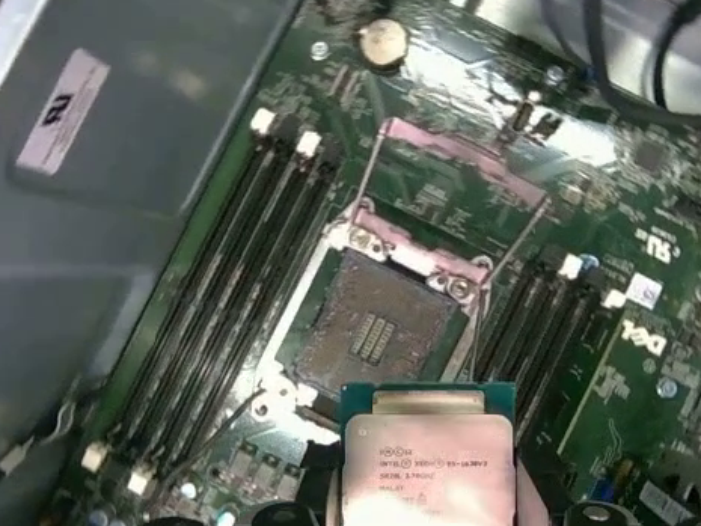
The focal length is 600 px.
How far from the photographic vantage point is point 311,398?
25.2 centimetres

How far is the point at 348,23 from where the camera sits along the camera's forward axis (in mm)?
253

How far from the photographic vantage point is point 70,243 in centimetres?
18.0

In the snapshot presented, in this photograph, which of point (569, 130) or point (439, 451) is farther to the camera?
point (569, 130)

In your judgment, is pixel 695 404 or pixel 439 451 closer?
pixel 439 451

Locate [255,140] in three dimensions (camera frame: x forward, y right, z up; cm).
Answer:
(24.4, -3.8, 5.0)

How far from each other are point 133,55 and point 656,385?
23.1cm

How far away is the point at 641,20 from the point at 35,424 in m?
0.301

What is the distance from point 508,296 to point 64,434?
7.38 inches

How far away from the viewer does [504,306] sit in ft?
0.813

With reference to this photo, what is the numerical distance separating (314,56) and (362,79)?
23mm

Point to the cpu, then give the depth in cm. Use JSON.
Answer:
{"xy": [430, 483], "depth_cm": 14.5}

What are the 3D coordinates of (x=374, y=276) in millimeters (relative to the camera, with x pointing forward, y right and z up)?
(249, 10, -6)

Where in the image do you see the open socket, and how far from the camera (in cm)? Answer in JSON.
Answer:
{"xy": [368, 326], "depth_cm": 25.1}

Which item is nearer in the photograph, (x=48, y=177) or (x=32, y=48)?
(x=32, y=48)

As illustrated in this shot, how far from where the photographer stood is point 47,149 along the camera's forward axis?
148mm

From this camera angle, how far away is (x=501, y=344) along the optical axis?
0.809ft

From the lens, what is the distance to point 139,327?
258mm

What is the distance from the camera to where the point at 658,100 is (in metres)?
0.249
